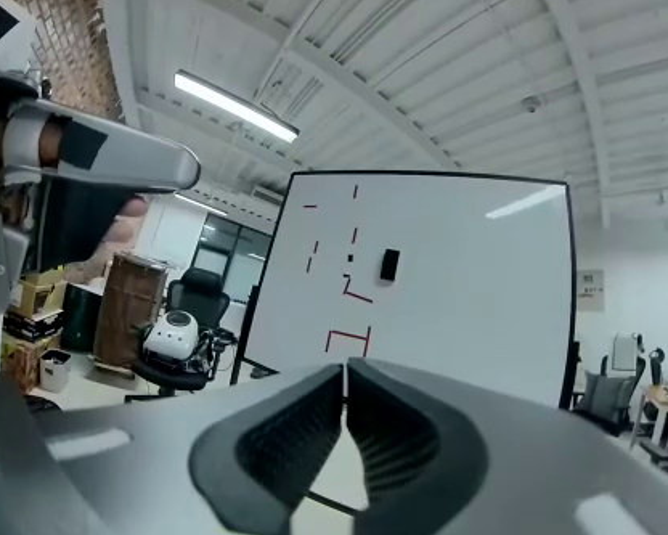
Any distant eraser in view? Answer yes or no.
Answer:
yes
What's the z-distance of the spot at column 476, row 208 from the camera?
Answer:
about 78 cm
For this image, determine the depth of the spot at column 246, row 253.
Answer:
about 438 cm
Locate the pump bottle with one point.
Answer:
not in view
